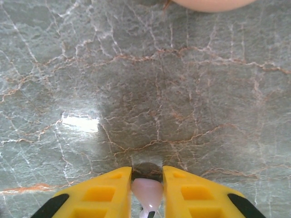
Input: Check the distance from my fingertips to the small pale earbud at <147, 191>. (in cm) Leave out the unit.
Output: 0.9
